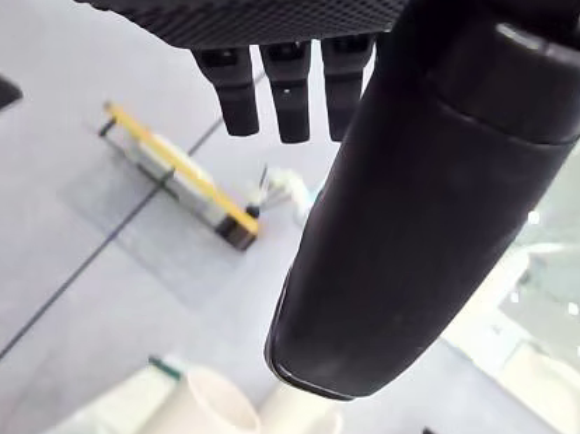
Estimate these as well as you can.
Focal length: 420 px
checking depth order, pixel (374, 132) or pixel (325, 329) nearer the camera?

Pixel (374, 132).

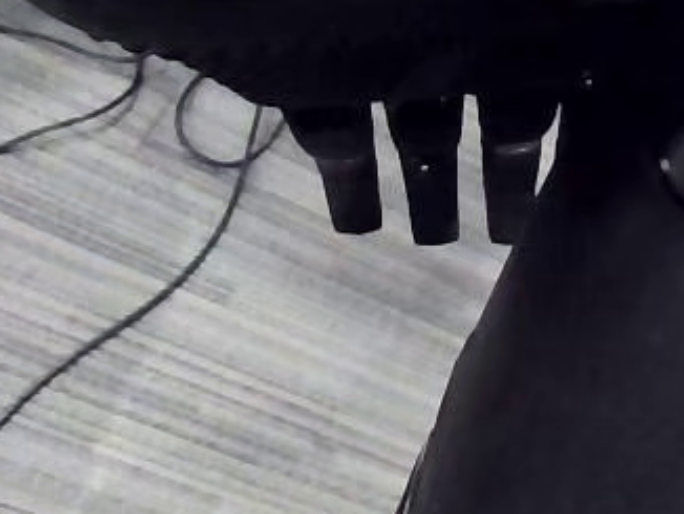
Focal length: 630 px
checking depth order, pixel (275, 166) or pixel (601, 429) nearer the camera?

Pixel (601, 429).

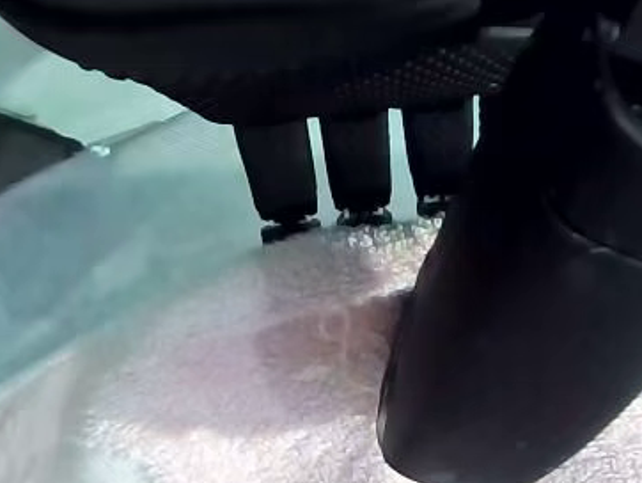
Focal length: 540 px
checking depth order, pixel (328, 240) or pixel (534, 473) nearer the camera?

Pixel (534, 473).

